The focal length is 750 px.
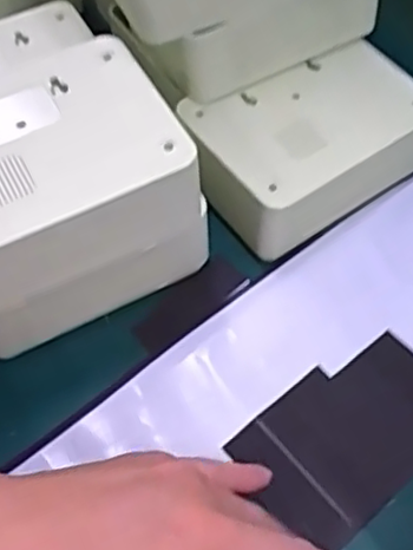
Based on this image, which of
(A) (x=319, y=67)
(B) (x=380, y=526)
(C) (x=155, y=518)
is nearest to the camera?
(C) (x=155, y=518)

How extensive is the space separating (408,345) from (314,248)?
80mm

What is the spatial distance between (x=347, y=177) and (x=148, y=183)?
0.146 m

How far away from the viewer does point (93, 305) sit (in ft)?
1.371

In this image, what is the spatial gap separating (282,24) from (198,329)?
0.189 metres

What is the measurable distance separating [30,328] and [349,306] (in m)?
0.182

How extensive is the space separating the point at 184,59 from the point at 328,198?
4.65 inches

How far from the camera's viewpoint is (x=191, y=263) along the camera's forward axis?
0.434 m

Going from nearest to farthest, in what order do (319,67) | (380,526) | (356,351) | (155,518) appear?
(155,518), (380,526), (356,351), (319,67)

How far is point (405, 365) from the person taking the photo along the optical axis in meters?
0.426

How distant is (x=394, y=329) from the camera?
43.4 cm

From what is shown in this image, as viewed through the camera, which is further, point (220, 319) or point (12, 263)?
point (220, 319)

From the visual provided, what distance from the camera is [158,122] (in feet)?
1.181

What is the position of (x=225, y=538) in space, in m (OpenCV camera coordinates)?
(0.007, 0.095, 0.276)

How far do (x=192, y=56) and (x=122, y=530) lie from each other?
0.270 metres

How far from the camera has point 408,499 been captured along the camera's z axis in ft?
1.276

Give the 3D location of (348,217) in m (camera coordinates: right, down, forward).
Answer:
(0.090, -0.036, 0.471)

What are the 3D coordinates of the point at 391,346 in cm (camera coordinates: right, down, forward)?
(10.6, 4.1, 43.1)

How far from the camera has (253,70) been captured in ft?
1.503

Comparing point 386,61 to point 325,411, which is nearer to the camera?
point 325,411

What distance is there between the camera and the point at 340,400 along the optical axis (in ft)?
1.362

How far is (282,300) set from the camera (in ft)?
1.443

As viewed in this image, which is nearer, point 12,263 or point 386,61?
point 12,263
